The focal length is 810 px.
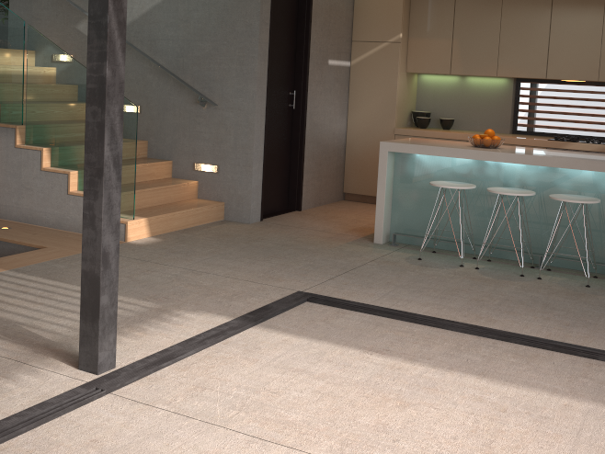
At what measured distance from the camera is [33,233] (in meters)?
6.82

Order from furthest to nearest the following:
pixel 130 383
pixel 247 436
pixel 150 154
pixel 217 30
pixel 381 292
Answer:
1. pixel 150 154
2. pixel 217 30
3. pixel 381 292
4. pixel 130 383
5. pixel 247 436

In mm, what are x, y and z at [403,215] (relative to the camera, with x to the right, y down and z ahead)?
(891, -105, 7214)

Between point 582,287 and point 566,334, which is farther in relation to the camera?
point 582,287

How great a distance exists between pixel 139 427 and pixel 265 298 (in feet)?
6.51

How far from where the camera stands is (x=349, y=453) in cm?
326

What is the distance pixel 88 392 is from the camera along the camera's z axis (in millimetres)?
3663

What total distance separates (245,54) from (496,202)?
2768 mm

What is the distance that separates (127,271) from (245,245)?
1301 mm

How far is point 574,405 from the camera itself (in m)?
3.86

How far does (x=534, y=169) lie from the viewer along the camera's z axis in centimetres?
661

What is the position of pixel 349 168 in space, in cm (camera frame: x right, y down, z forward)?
(55, -68, 946)

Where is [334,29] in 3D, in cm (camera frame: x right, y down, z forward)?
(35, -217, 880)

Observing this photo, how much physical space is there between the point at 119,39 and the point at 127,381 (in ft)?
5.14

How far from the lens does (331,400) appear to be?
3762 mm

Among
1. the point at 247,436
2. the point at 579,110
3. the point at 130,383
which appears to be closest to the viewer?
the point at 247,436

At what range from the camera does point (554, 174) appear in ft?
21.4

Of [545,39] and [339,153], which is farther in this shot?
[339,153]

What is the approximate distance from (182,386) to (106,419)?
47 centimetres

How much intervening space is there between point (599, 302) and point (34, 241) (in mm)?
4299

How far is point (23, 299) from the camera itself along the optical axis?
16.3 feet

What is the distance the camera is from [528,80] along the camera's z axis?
9.07 meters

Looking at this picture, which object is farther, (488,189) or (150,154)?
(150,154)
